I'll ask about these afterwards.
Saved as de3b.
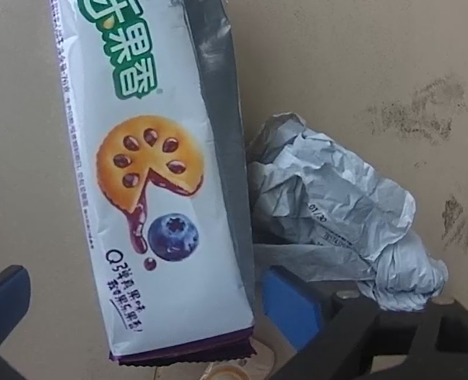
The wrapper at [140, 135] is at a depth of 14.9 cm.
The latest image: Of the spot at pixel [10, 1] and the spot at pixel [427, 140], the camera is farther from the spot at pixel [427, 140].
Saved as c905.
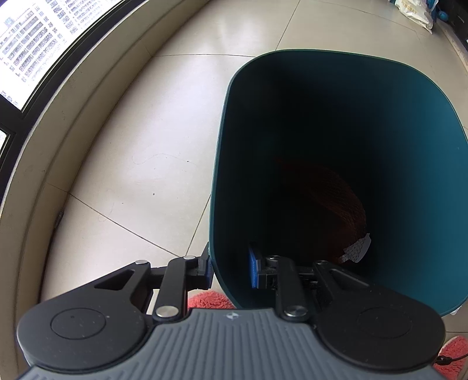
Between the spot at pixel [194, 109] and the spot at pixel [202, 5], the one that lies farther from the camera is the spot at pixel [202, 5].
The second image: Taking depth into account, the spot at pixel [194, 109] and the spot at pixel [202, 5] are 77.0 cm apart.
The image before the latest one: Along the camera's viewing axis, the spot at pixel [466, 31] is 23.3 cm out.
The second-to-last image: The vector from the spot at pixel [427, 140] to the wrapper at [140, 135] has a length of 16.1 cm.
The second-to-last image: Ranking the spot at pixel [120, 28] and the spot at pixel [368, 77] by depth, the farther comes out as the spot at pixel [368, 77].
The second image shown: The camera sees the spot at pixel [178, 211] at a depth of 50.8 cm.
